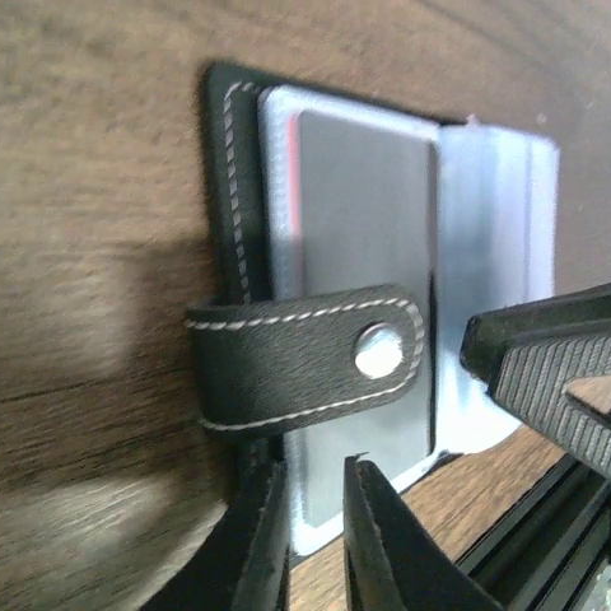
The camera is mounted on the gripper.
Please tell me how long the strap located at (x=276, y=369) is.
A) 0.040 meters B) 0.012 meters C) 0.071 meters D) 0.022 meters
A
Which is the far one, the grey credit card or the strap located at (x=276, y=369)?
A) the grey credit card B) the strap
A
Estimate the strap located at (x=276, y=369)'s real width, not how big it looks in the image.
0.020 meters
